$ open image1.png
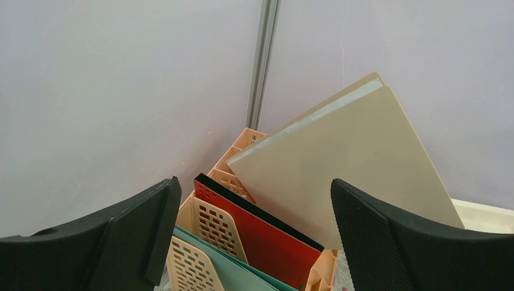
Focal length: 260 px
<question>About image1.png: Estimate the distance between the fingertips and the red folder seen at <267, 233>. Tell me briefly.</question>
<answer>Approximately 296 millimetres.</answer>
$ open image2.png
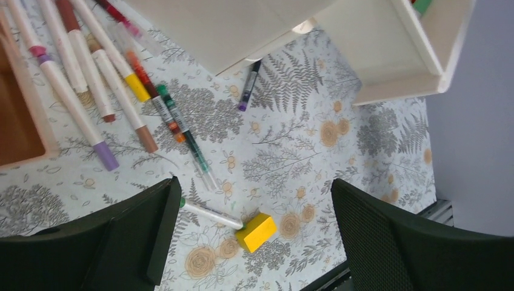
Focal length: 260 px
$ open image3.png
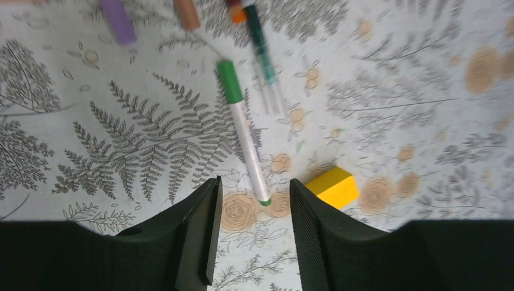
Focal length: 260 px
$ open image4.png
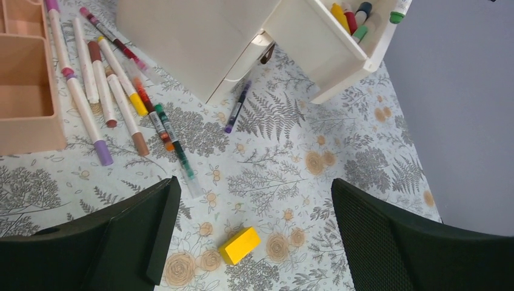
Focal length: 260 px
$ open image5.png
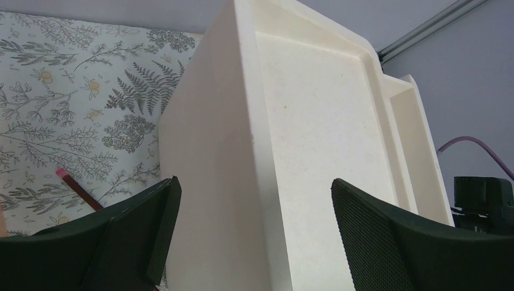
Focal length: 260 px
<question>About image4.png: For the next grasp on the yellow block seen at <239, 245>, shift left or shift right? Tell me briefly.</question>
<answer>Should be left.</answer>
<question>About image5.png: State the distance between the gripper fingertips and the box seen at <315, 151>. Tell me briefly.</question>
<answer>Around 87 millimetres to the box seen at <315, 151>.</answer>
